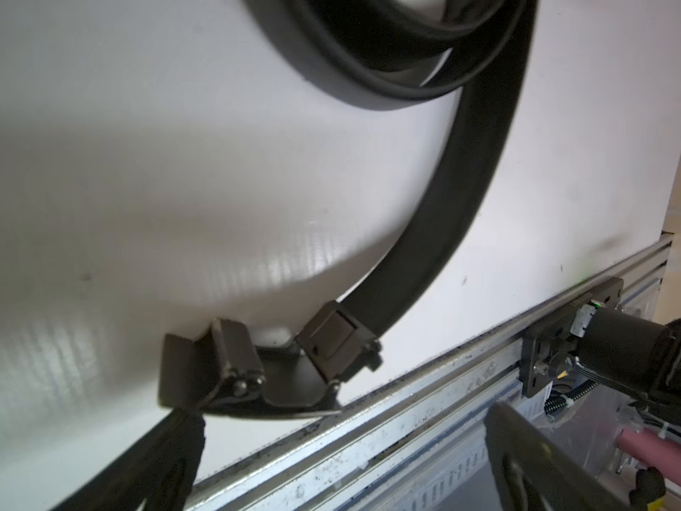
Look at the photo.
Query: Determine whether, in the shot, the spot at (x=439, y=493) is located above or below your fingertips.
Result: below
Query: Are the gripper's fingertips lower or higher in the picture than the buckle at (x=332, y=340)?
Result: lower
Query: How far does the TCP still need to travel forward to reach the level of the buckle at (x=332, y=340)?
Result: 3.6 centimeters
